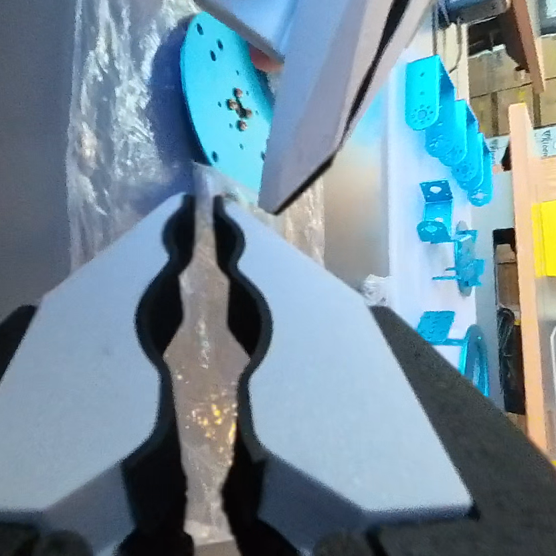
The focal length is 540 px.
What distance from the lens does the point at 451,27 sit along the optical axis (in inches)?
25.95

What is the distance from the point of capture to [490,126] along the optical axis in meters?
4.328

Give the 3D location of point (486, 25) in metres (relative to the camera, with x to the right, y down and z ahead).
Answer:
(0.644, -0.811, 1.786)

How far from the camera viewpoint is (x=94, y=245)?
157 millimetres

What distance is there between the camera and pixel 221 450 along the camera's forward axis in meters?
0.208

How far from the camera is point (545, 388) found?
1236 mm

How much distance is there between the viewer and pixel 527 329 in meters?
1.219

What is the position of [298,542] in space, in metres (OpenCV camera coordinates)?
(0.002, 0.036, 0.076)

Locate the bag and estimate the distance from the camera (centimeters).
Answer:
(209, 382), 20.3 centimeters

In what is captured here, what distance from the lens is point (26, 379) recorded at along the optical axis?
0.077m

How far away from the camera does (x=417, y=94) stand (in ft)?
1.463
